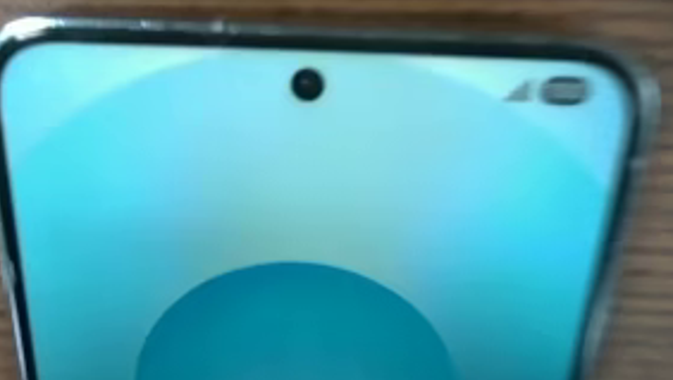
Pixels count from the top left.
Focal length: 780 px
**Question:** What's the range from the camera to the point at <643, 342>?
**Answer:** Its depth is about 10.4 centimeters.

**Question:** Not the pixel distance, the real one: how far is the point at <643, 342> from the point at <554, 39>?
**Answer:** It's about 4.5 centimeters.

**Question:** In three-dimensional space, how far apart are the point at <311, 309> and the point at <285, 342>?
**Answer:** Approximately 0.6 centimeters.

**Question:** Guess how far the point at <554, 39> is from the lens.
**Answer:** It's about 8.5 centimeters away.

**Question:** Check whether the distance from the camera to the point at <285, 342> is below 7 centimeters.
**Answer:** No

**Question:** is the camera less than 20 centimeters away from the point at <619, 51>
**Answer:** Yes

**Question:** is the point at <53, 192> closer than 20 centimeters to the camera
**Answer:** Yes

